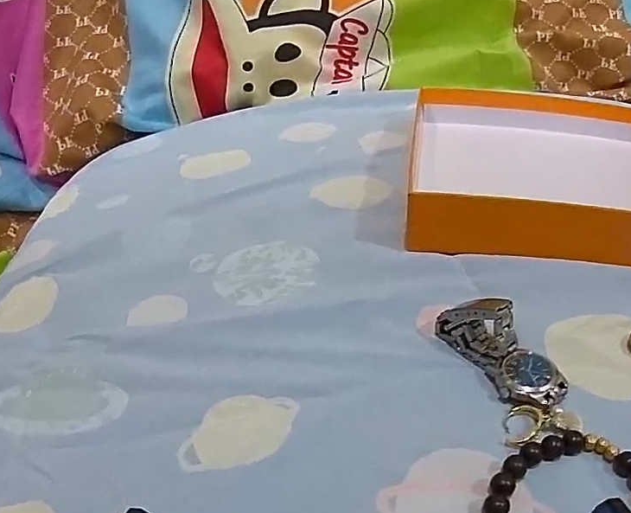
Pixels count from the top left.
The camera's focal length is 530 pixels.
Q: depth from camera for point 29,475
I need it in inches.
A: 6 in
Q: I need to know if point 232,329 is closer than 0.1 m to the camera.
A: nope
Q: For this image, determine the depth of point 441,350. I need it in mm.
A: 198 mm
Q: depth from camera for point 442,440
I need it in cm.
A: 16 cm
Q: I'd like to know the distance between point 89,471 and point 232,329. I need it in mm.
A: 84 mm
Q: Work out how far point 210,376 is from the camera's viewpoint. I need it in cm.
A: 20 cm
